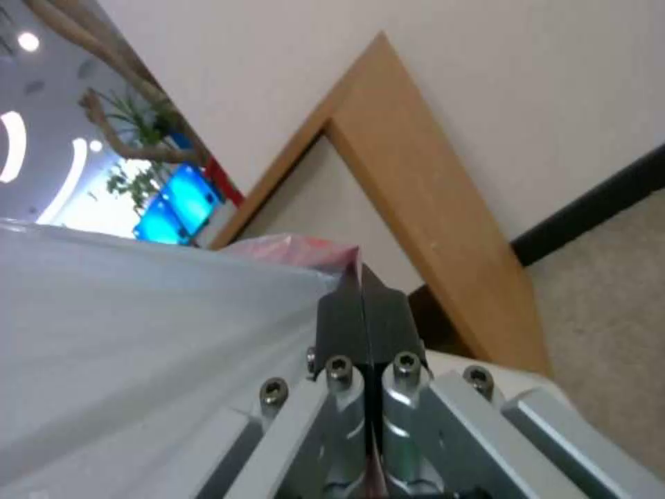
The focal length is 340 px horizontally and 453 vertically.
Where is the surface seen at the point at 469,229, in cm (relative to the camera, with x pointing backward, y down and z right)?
(-46.9, -2.4, 19.1)

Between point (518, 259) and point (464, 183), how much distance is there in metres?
0.210

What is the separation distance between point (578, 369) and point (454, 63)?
0.396 m

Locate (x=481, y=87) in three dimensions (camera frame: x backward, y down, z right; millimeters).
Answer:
(-553, -203, 245)

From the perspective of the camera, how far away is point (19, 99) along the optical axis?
130.61 inches

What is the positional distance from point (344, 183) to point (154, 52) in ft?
1.862

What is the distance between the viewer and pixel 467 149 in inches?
23.63

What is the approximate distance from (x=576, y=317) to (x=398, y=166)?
0.389 meters

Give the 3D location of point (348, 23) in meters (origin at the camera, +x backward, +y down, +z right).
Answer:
(-0.559, -0.285, 0.026)

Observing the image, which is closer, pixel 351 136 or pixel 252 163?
pixel 351 136

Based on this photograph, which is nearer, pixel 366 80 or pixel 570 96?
pixel 366 80

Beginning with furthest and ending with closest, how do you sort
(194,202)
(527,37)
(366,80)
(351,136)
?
(194,202), (527,37), (366,80), (351,136)

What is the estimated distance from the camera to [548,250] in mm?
644

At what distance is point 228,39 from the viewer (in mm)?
618

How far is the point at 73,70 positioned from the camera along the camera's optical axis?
367.6 cm

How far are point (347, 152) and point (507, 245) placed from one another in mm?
447

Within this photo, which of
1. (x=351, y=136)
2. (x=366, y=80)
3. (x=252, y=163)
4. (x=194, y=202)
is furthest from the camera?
(x=194, y=202)

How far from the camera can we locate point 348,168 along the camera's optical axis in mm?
305

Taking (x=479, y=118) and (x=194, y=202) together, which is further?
(x=194, y=202)

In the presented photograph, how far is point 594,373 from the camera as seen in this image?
0.462 metres

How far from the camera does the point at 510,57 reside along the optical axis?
52.4cm

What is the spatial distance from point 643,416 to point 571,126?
1.104 ft

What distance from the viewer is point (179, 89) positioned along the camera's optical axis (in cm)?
68.7
